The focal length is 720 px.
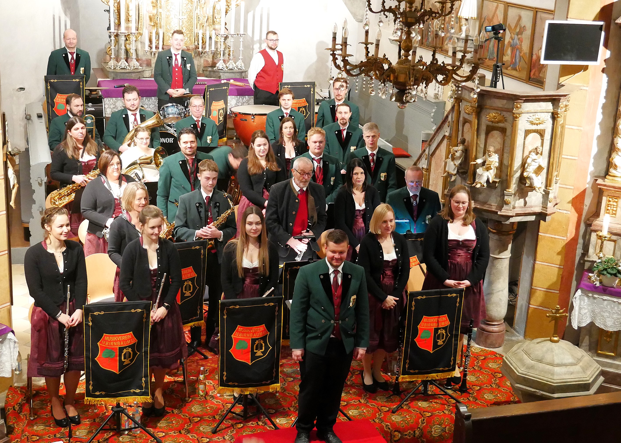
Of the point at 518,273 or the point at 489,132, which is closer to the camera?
the point at 489,132

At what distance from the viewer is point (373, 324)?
5.40 metres

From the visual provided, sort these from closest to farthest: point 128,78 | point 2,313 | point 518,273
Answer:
point 2,313 → point 518,273 → point 128,78

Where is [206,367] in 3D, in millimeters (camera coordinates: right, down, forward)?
(-851, 1189, 5863)

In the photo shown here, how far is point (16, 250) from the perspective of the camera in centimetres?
810

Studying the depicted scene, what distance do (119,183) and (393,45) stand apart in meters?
6.34

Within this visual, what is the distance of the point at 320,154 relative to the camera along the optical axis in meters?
6.72

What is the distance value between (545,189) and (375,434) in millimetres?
2742

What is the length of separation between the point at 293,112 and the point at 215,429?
4404mm

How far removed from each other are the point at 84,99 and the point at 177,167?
142 inches

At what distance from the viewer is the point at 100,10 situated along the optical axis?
11.9 m

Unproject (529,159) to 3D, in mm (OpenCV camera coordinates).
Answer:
(1838, -521, 6035)

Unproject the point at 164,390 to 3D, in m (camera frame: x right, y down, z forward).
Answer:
(-1.12, 1.30, 5.54)

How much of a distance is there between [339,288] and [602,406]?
7.29 ft

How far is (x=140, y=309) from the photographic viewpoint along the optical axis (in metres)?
4.77

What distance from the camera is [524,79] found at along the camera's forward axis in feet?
26.3

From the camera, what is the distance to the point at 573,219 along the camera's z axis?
6500 mm

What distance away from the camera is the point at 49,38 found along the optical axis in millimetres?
11125

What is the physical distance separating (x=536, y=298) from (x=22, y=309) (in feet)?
16.1

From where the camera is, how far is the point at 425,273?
5910mm

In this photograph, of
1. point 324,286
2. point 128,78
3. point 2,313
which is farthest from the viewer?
point 128,78

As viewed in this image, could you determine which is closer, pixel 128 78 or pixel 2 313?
pixel 2 313

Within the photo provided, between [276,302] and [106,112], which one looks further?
[106,112]
